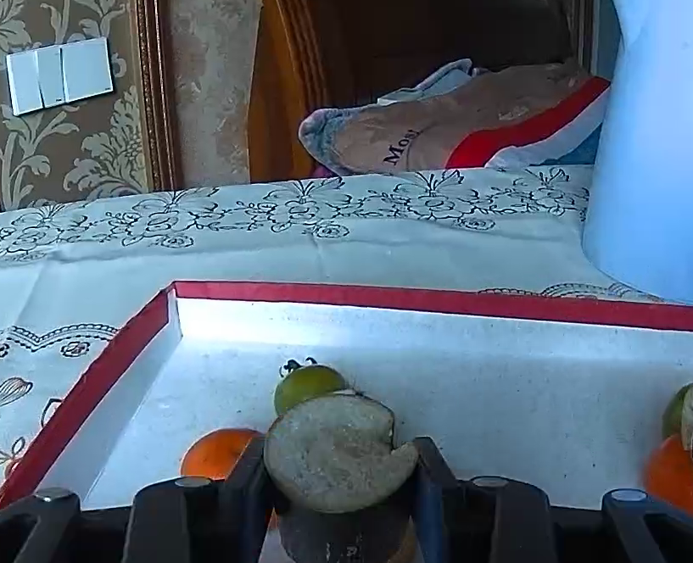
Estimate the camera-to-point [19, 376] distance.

~32.0 cm

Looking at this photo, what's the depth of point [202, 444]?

~22.4 cm

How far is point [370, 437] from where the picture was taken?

~13.6 cm

